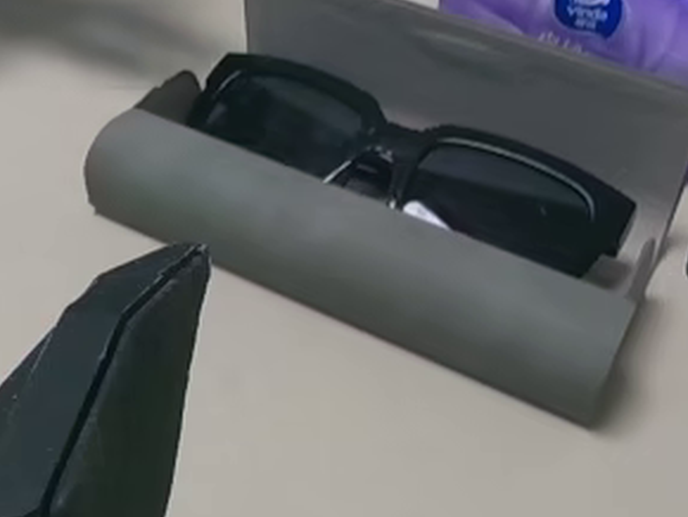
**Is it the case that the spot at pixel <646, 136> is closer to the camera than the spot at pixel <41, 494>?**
No.

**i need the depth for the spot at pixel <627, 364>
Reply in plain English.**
The depth at the spot at pixel <627, 364> is 0.251 m.

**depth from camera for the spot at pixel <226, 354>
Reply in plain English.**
The distance from the camera to the spot at pixel <226, 354> is 0.240 m.

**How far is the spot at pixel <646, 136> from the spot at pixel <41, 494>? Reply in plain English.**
In the real scene, the spot at pixel <646, 136> and the spot at pixel <41, 494> are separated by 0.229 m, point to point.

